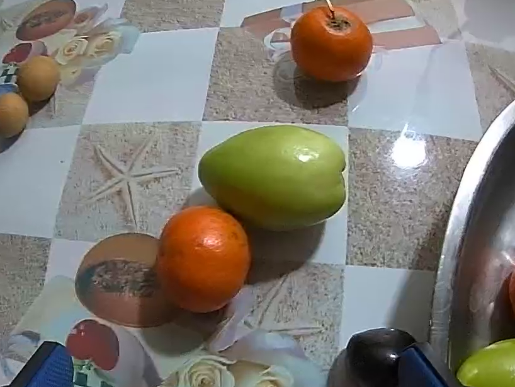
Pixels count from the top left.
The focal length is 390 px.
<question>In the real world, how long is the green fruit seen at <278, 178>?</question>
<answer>About 52 mm</answer>
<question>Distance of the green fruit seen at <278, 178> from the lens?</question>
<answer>About 126 mm</answer>
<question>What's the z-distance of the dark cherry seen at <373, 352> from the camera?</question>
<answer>About 118 mm</answer>
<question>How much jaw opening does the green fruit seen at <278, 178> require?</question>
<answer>About 36 mm</answer>
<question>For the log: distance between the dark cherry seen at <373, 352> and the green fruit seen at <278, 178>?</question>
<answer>About 66 mm</answer>
